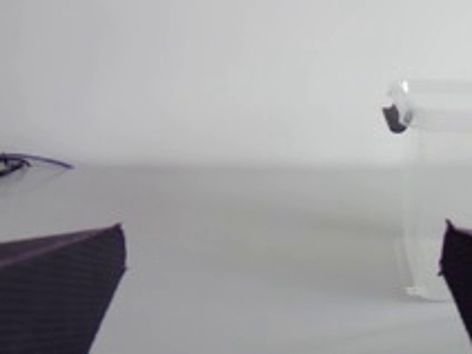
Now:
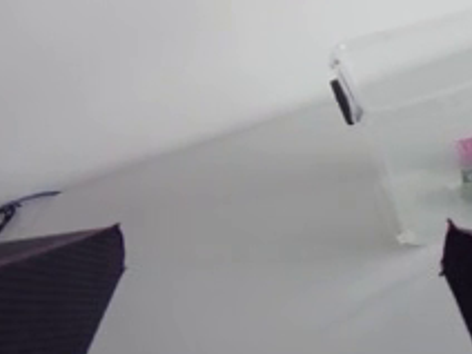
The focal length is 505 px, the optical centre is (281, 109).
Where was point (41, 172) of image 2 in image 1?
[61, 139]
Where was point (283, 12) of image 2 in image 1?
[351, 65]
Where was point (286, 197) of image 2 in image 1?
[297, 229]
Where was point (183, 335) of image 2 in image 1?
[136, 309]
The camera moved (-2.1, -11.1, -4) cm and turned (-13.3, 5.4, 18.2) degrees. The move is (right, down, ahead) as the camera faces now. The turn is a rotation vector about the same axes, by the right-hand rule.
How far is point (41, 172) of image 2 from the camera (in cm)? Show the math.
Match in image 1: (61, 139)
Lens distortion: too large to triangulate
Depth ≈ 80.2 cm
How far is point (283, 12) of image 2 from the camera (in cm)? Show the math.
Match in image 1: (351, 65)
Lens distortion: small
Without the rotation = (351, 65) rotated by (13.3, -5.4, -18.2) degrees = (269, -68)
Disparity in y = -68 − 12 = -80 px
Pixels from centre = -68 − 109 = -177 px
Depth = (focal length × move down − pixels from centre × move ahead) / disparity = (505 × (-11.1) − (-177) × (-4)) / (-80) = (-5605.5 − 708) / (-80) = -6313.5 / (-80) = 78.9 cm
